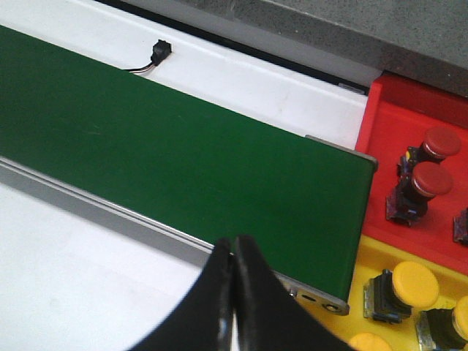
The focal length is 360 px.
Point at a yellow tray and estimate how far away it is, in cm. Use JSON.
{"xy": [377, 256], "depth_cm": 36.6}
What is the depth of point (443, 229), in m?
0.412
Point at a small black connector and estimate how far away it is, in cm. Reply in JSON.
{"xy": [161, 49], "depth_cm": 51.4}
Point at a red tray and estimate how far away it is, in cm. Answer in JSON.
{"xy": [404, 107], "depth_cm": 50.6}
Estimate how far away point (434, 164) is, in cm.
36.4
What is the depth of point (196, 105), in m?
0.391
